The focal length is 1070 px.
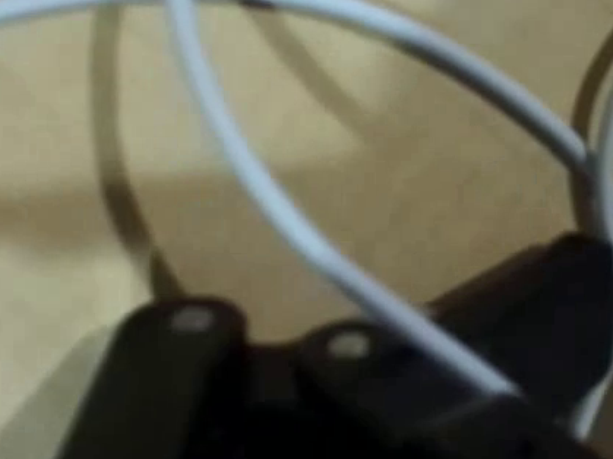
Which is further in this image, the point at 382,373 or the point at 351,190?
the point at 351,190

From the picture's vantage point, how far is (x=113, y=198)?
0.136m

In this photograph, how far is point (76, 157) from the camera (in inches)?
5.28

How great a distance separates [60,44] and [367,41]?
3.7 cm

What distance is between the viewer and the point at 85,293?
13.7 centimetres

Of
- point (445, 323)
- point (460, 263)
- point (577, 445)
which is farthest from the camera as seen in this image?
point (460, 263)

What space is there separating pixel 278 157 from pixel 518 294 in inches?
1.39

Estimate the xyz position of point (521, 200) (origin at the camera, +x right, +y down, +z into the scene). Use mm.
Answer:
(30, -4, 147)

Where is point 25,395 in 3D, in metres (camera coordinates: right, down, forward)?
(-0.032, 0.019, 0.137)

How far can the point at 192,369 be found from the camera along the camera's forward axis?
4.50 inches

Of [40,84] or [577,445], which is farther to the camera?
[40,84]

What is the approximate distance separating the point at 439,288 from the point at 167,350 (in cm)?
4.3

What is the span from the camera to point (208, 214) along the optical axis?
0.454ft

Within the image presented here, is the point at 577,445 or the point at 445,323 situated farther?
the point at 445,323

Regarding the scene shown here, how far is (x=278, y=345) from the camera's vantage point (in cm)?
13.5

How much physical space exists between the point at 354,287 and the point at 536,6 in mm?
50

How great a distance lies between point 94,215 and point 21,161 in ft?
0.034

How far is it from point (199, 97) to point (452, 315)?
0.130 feet

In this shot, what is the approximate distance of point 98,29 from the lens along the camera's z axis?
132 mm

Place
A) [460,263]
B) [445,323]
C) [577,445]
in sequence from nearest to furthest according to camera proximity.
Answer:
[577,445], [445,323], [460,263]

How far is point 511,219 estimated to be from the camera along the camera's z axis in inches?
5.81

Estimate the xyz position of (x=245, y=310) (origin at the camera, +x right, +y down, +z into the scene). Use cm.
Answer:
(-0.7, 1.0, 14.1)

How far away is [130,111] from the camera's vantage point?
0.135m
